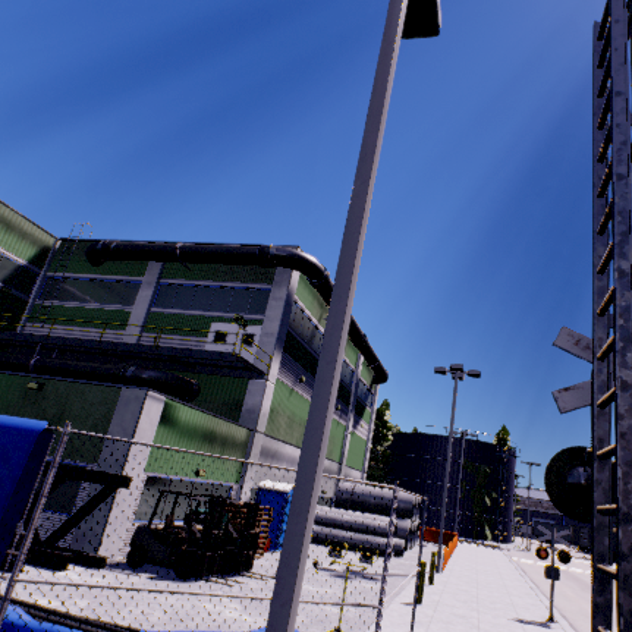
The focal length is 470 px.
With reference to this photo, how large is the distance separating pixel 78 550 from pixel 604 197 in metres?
15.5

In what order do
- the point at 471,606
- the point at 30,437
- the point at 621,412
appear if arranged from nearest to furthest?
the point at 621,412 → the point at 30,437 → the point at 471,606

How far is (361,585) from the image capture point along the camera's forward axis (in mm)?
16028

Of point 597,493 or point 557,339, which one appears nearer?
point 597,493

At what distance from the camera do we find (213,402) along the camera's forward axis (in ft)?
78.6

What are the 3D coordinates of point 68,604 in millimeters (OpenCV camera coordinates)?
(-4943, 5877, 9868)

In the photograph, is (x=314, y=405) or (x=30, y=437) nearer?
(x=314, y=405)

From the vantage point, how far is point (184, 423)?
17.7 m

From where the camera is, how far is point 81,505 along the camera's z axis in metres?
14.8

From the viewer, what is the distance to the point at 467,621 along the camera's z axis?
12.3 metres

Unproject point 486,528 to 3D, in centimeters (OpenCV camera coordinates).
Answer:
(2102, 2629, 5442)

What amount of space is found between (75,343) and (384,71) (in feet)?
72.8

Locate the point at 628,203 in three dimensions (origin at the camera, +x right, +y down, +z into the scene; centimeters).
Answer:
(286, -102, 403)

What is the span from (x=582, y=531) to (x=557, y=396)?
65.4m

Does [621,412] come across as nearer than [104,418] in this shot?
Yes

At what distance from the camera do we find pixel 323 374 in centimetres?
431

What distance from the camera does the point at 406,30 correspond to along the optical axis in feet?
24.3

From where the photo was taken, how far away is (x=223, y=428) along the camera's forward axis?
66.3 ft

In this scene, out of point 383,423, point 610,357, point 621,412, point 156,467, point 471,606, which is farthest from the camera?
point 383,423

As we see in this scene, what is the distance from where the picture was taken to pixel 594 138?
17.2ft

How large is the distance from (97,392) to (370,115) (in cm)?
1423

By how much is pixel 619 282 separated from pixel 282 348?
21424 millimetres

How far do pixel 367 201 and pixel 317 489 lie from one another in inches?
114
